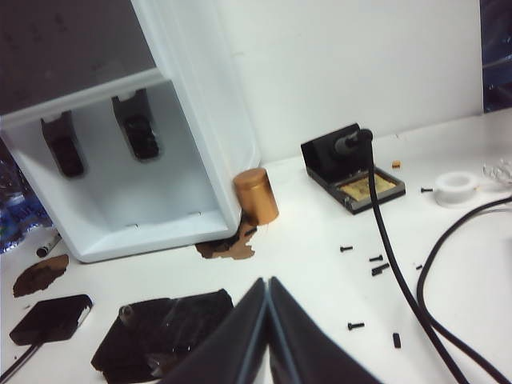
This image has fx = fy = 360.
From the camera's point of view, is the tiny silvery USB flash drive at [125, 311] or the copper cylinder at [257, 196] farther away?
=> It's the copper cylinder.
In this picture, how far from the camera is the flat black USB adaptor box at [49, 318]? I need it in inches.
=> I'd estimate 15.5 inches.
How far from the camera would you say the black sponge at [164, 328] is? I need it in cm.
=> Roughly 31.2 centimetres.
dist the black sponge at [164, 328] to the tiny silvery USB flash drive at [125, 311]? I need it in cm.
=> Somewhere around 5.6 centimetres.
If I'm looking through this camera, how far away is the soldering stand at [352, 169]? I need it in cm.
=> 49.4 centimetres or so.
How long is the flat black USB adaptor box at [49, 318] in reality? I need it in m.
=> Estimated 0.078 metres.
